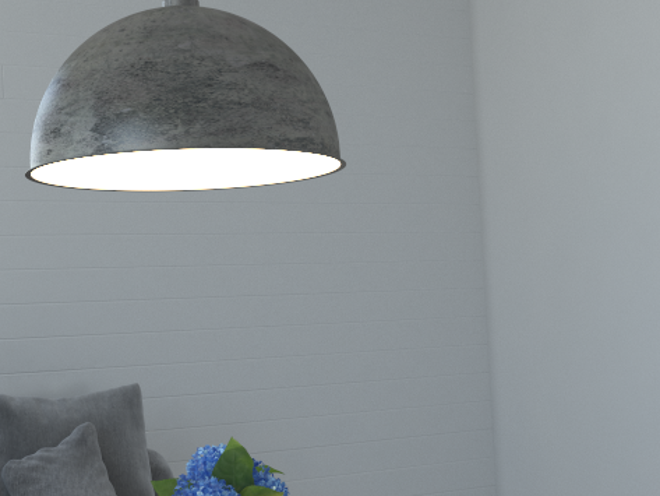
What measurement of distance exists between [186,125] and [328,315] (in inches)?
159

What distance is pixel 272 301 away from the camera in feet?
19.5

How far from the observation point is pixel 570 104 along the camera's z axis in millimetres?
5894

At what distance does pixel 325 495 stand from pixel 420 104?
2.05 meters

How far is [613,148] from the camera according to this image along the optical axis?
5.63 meters

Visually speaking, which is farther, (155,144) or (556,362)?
(556,362)

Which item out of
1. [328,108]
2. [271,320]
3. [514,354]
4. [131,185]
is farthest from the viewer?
[514,354]

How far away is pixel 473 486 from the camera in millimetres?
6389

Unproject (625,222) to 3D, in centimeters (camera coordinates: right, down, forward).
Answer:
(134, -11, 556)

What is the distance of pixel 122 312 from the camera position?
557 cm

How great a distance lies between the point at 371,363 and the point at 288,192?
954 millimetres

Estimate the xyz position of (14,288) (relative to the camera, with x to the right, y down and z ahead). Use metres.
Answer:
(-1.35, 0.17, 5.35)

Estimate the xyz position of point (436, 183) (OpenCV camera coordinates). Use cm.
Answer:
(55, -33, 643)

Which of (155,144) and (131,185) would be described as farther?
(131,185)

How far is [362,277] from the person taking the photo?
6176 millimetres

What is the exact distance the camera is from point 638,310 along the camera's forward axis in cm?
549

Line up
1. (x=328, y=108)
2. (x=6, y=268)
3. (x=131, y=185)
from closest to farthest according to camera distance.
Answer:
(x=328, y=108)
(x=131, y=185)
(x=6, y=268)

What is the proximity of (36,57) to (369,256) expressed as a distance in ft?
6.12

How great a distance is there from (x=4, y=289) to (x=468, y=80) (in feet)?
8.83

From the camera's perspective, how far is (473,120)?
659 cm

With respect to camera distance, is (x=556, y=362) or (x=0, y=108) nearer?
(x=0, y=108)

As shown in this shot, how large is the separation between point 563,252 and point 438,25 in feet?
4.69

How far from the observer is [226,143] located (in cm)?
209
